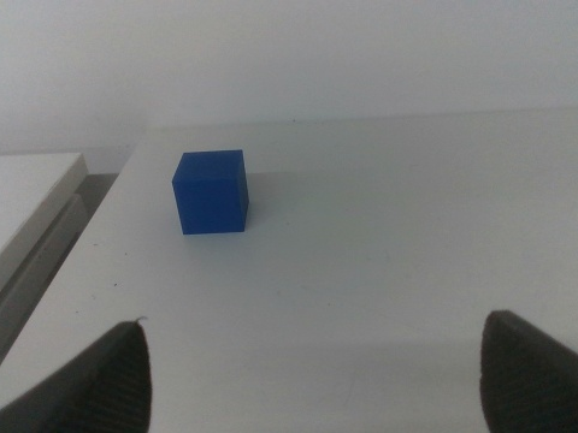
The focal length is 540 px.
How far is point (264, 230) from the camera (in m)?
0.44
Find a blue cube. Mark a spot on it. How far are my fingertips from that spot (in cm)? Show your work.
Where the fingertips would meet: at (315, 358), depth ≈ 11.9 cm
Blue cube: at (211, 191), depth ≈ 41.0 cm
Forward = object depth - fingertip depth = 41.0 - 11.9 = 29.1 cm
Right of the fingertips ≈ -6.9 cm
Down from the fingertips ≈ -5.0 cm
Total distance = sqrt(forward^2 + right^2 + down^2) = sqrt(29.1^2 + (-6.9)^2 + (-5.0)^2) = 30.3 cm
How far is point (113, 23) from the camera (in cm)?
56.4
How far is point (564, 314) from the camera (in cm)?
33.9
